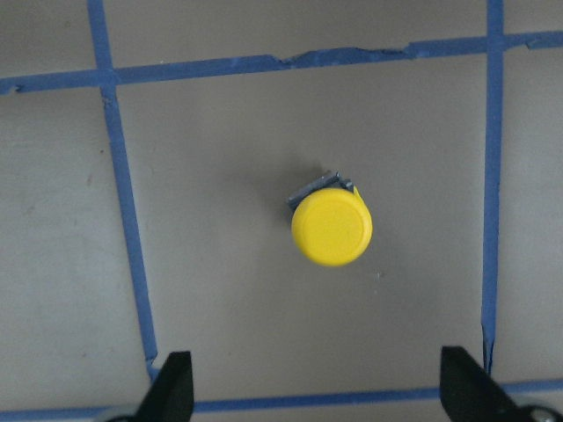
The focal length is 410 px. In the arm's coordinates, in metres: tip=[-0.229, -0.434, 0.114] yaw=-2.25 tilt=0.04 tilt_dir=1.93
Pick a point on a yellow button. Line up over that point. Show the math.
Yellow button: pixel (331, 223)
Spot straight below the gripper: (305, 271)
Offset right in the picture ≈ 0.012 m
Offset up in the picture ≈ 0.046 m
Picture right, in the arm's axes = (cos(yaw), sin(yaw)) = (cos(-2.25), sin(-2.25)) = (-0.628, -0.778)
Picture up, in the arm's axes = (-sin(yaw), cos(yaw)) = (0.778, -0.628)
Move = offset right × picture right + offset up × picture up = 0.012 × (-0.628, -0.778) + 0.046 × (0.778, -0.628) = (0.028, -0.038) m
New position = tip + move = (-0.229, -0.434) + (0.028, -0.038) = (-0.201, -0.472) m
Length of the move = √(0.028² + (-0.038)²) = 0.047 m
Already lined up (within 0.02 m)? 0.047 ≥ 0.02, so no
